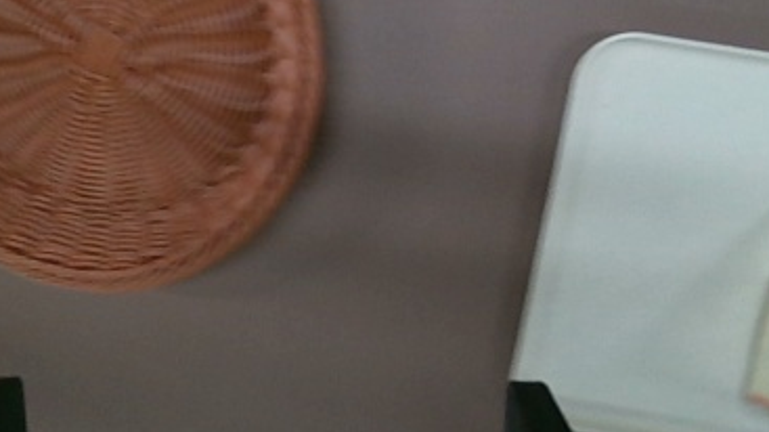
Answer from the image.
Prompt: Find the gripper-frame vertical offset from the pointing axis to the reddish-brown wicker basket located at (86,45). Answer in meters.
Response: 0.045 meters up.

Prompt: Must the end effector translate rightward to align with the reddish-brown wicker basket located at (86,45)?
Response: No.

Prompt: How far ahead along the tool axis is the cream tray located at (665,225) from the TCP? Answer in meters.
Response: Roughly 0.344 meters.

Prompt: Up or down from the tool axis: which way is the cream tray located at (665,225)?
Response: Down.

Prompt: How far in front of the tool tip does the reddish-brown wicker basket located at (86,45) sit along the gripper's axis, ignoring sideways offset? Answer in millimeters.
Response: Roughly 377 millimeters.

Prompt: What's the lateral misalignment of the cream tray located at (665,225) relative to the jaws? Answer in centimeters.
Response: 22.6 centimeters right.

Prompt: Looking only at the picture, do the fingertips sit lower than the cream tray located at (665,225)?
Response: Yes.

